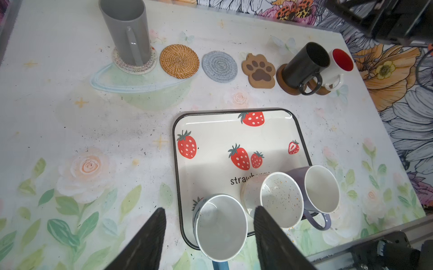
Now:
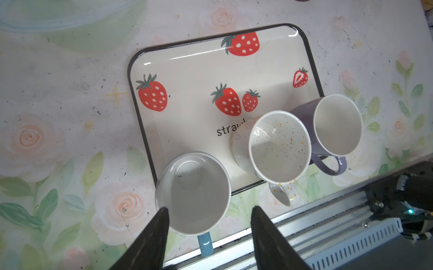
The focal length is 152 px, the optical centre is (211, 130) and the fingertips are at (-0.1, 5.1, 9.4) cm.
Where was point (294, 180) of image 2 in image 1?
[292, 227]
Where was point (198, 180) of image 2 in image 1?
[214, 220]
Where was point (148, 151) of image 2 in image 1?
[178, 190]
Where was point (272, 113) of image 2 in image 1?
[276, 173]
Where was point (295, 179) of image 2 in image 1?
[293, 227]
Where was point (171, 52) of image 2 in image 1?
[203, 117]
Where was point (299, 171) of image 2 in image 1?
[296, 221]
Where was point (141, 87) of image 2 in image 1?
[180, 139]
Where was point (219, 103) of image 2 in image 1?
[234, 158]
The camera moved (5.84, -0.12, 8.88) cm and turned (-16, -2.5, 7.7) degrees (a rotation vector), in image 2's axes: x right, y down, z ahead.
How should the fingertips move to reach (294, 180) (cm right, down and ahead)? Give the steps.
In image 1: (292, 227)
Lens distortion: small, but non-square pixels can throw off triangulation
Estimated depth ≈ 19.5 cm
Right of the camera ≈ 10.7 cm
Down from the camera ≈ 6.0 cm
From the fingertips = (right, down, depth) - fingertips = (10.7, 6.0, 19.5) - (-0.1, 5.1, 9.4) = (10.8, 0.9, 10.1) cm
Between the fingers? no
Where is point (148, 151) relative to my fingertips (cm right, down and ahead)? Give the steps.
In image 1: (178, 190)
Lens distortion: small
With the camera's turn undone = (178, 190) rotated by (16, 2.5, -7.7) degrees = (192, 148)
Disparity in x = 192 - 148 = 44 px
Pixels from centre = 192 - 211 = -19 px
Depth = (focal length × move right - pixels from centre × move ahead) / disparity = (152 × 5.84 - (-19) × 8.88) / 44 = (887.68 - (-168.72)) / 44 = 1056.4 / 44 = 24.0 cm
Right of the camera ≈ -9.8 cm
Down from the camera ≈ 3.2 cm
From the fingertips = (right, down, depth) - fingertips = (-9.8, 3.2, 24.0) - (-0.1, 5.1, 9.4) = (-9.7, -1.9, 14.6) cm
Between the fingers? no
